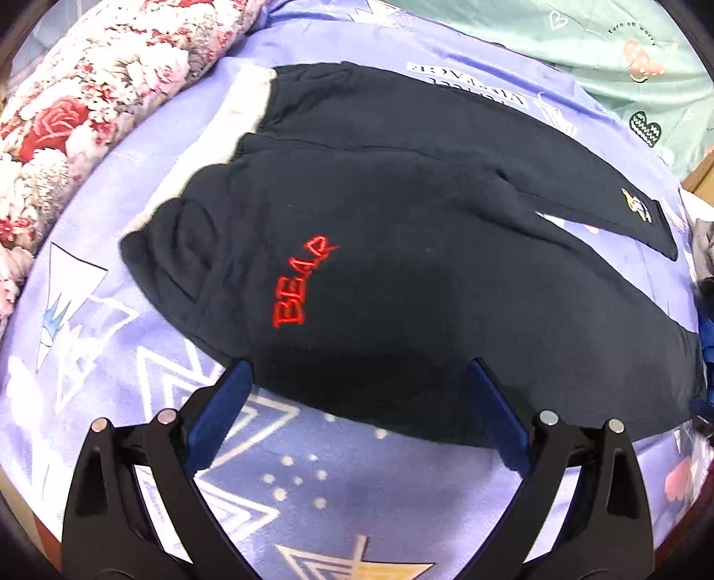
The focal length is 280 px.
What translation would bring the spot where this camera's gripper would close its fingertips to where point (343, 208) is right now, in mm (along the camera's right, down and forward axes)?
(-7, -77, 19)

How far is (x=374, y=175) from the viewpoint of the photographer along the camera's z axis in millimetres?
157

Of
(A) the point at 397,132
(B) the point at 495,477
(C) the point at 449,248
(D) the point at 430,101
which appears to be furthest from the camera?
(D) the point at 430,101

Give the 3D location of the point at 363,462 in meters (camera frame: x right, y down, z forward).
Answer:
(0.003, 0.081, 0.105)

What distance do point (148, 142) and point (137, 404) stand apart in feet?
0.792

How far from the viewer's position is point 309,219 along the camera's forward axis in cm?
14.5

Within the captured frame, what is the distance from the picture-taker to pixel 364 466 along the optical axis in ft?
0.343

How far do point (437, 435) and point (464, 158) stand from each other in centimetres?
18.8

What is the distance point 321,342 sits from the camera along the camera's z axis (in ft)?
0.408

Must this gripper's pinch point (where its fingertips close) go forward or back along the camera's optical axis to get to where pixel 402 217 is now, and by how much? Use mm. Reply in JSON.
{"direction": "forward", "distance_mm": 26}

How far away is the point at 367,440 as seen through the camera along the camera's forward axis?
112mm

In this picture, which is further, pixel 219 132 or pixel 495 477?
pixel 219 132

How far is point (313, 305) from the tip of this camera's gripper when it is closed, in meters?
0.032

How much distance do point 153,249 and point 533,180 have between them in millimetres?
283

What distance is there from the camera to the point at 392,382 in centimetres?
12.0

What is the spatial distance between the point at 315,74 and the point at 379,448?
0.919 feet

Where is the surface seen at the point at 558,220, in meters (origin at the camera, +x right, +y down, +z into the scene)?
(0.186, -0.059, 0.198)

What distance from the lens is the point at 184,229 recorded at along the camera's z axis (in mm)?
122

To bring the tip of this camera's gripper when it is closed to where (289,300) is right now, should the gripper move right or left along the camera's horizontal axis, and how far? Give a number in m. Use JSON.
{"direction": "left", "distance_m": 0.032}

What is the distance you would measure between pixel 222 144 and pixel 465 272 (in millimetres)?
189

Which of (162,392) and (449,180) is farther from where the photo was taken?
(449,180)

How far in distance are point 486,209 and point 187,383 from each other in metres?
0.209

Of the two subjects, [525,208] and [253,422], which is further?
[525,208]

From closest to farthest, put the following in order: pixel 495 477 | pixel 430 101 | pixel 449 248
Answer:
pixel 495 477
pixel 449 248
pixel 430 101

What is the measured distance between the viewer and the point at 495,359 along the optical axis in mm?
127

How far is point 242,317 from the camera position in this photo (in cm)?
12.1

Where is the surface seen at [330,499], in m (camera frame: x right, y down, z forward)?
(-0.011, 0.094, 0.093)
